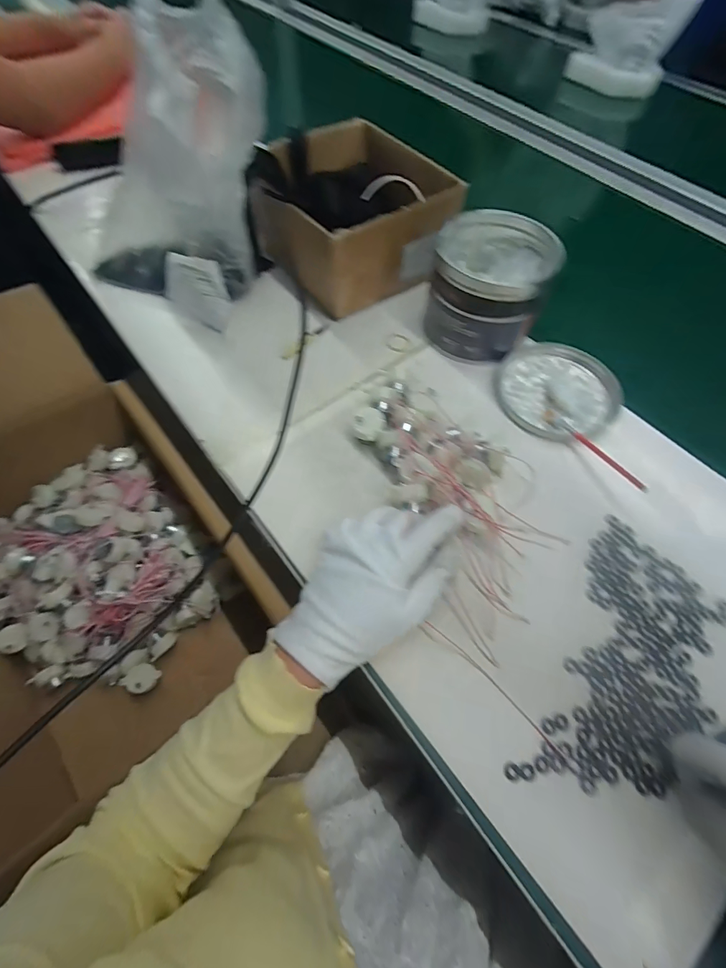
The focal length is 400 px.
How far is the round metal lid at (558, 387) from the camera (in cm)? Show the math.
Opposite edges: (494, 392), (623, 392)
Physical span ~ 14.6 cm
Apparent span = 623 - 494 = 129 px
Depth = focal length * physical span / apparent span = 400 * 14.6 / 129 = 45.3 cm
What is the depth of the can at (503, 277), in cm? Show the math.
Opposite edges: (494, 209), (494, 362)
Physical span ~ 17.4 cm
Apparent span = 362 - 209 = 153 px
Depth = focal length * physical span / apparent span = 400 * 17.4 / 153 = 45.5 cm
